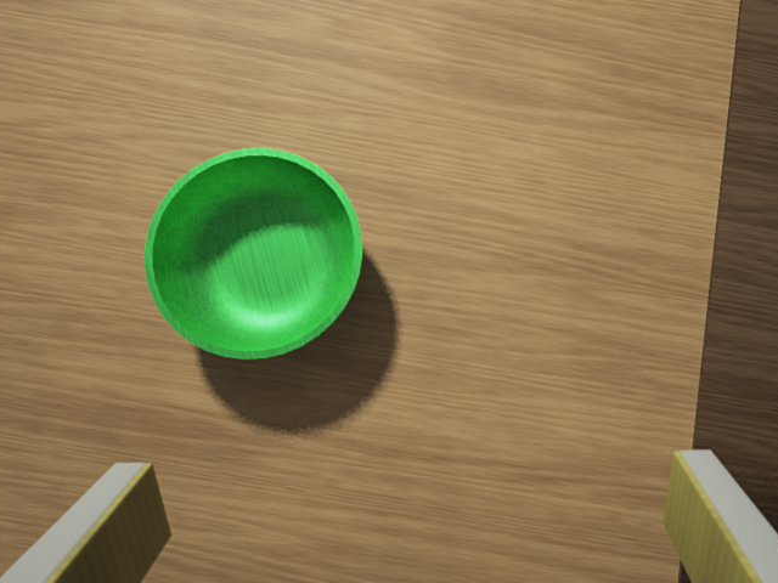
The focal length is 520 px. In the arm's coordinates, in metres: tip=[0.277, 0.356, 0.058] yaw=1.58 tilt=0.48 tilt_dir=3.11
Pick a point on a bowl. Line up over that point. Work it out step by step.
Bowl: pixel (253, 253)
Going straight down, the gripper lands at: (433, 425)
Offset right in the image ≈ -0.077 m
Offset up in the image ≈ 0.076 m
Image right, in the arm's axes = (cos(yaw), sin(yaw)) = (cos(1.58), sin(1.58)) = (-0.009, 1.000)
Image up, in the arm's axes = (-sin(yaw), cos(yaw)) = (-1.000, -0.009)
Move = offset right * image right + offset up * image up = -0.077 * (-0.009, 1.000) + 0.076 * (-1.000, -0.009) = (-0.075, -0.078) m
New position = tip + move = (0.277, 0.356) + (-0.075, -0.078) = (0.202, 0.278) m
Length of the move = sqrt((-0.075)^2 + (-0.078)^2) = 0.108 m
Lined up already (within 0.02 m)? 0.108 >= 0.02, so no
